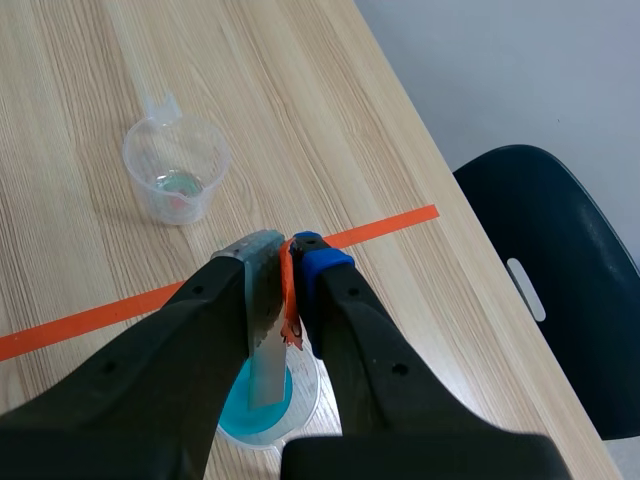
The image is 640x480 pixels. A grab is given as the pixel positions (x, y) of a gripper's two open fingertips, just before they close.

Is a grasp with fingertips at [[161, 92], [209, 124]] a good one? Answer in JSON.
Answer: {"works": false, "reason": "slips"}

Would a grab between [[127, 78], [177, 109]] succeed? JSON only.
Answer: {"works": false, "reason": "slips"}

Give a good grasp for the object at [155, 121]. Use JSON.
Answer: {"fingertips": [[146, 103], [185, 144]]}

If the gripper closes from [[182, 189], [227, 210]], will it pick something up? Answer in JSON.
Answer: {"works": true}

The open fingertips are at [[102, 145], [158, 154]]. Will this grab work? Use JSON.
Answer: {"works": true}

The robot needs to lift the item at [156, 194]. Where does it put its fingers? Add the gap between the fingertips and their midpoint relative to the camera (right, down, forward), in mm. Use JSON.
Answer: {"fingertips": [[132, 205], [152, 181]], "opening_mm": 32, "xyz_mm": [-174, -42, 368]}

